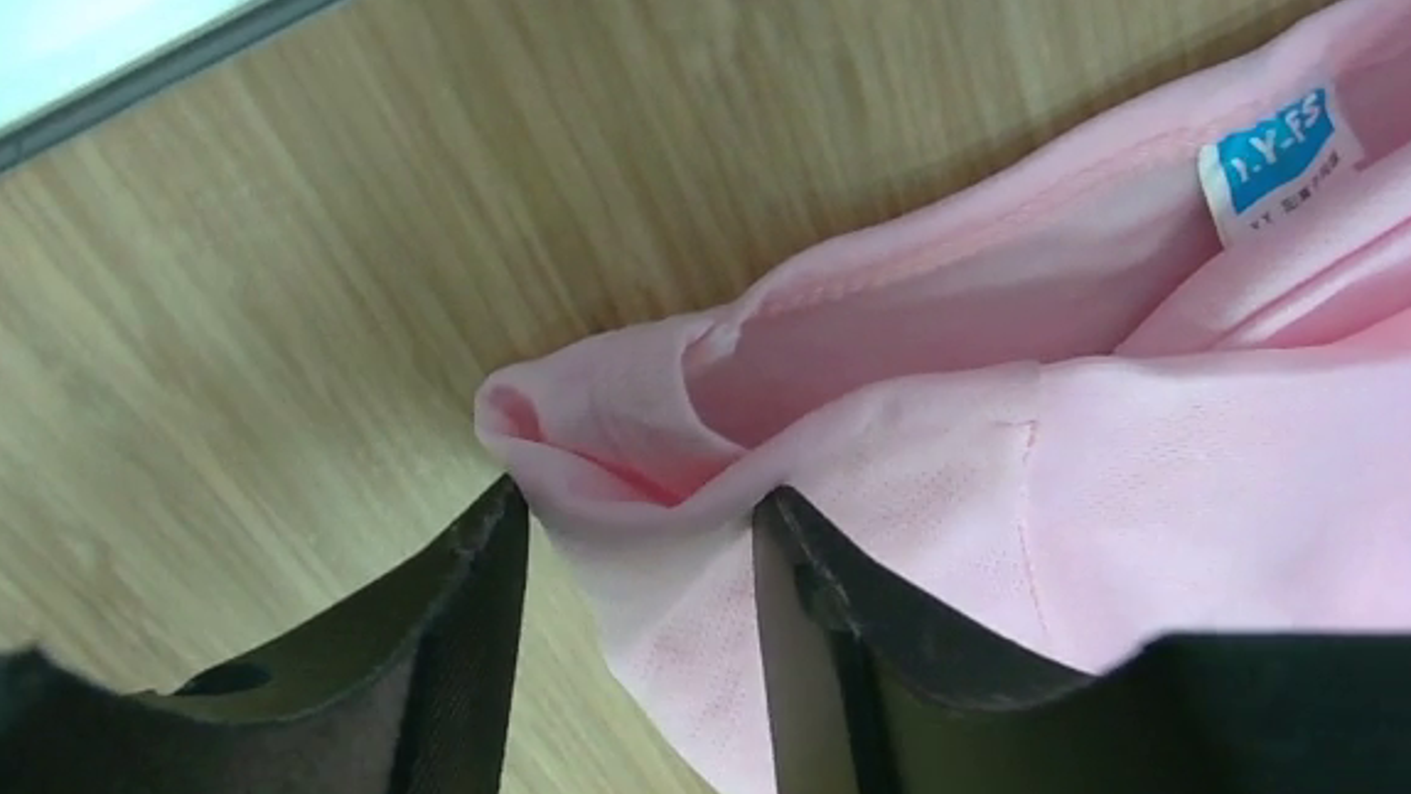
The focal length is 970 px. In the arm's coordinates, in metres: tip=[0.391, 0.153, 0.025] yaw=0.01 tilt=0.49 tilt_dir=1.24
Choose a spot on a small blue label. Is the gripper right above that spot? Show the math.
Small blue label: at (1264, 156)
Going straight down, the gripper lands at: (646, 507)
Error right in the image ≈ 0.096 m
Error up in the image ≈ 0.051 m
Image right, in the arm's axes = (cos(yaw), sin(yaw)) = (cos(0.01), sin(0.01)) = (1.000, 0.010)
Image up, in the arm's axes = (-sin(yaw), cos(yaw)) = (-0.010, 1.000)
Move = error right × image right + error up × image up = 0.096 × (1.000, 0.010) + 0.051 × (-0.010, 1.000) = (0.095, 0.052) m
Target = tip + move = (0.391, 0.153) + (0.095, 0.052) = (0.486, 0.205) m
Length of the move = √(0.095² + 0.052²) = 0.108 m
Lined up (within 0.02 m)? 0.108 ≥ 0.02, so no
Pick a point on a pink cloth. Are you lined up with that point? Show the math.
Pink cloth: at (1112, 426)
Going straight down, the gripper lands at: (646, 507)
Error right in the image ≈ 0.073 m
Error up in the image ≈ 0.010 m
Image right, in the arm's axes = (cos(yaw), sin(yaw)) = (cos(0.01), sin(0.01)) = (1.000, 0.010)
Image up, in the arm's axes = (-sin(yaw), cos(yaw)) = (-0.010, 1.000)
Move = error right × image right + error up × image up = 0.073 × (1.000, 0.010) + 0.010 × (-0.010, 1.000) = (0.073, 0.011) m
Target = tip + move = (0.391, 0.153) + (0.073, 0.011) = (0.464, 0.164) m
Length of the move = √(0.073² + 0.011²) = 0.074 m
Lined up (within 0.02 m)? 0.074 ≥ 0.02, so no
